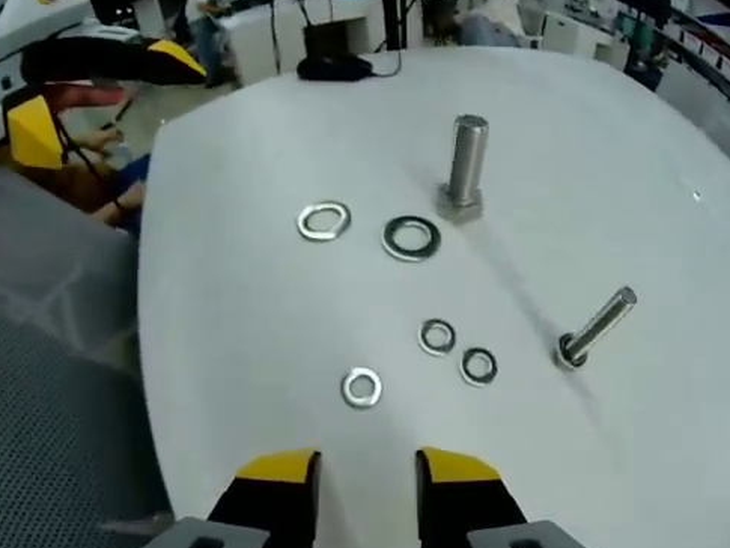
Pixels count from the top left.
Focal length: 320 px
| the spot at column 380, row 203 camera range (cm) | 21.4 |
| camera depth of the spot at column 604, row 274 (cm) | 16.9 |
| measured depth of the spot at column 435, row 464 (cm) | 8.3 |
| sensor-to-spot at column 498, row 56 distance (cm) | 46.2 |
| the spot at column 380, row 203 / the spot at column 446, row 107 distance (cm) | 17.8 |
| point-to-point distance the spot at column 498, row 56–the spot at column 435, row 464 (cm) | 65.1 |
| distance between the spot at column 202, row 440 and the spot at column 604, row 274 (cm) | 25.8 |
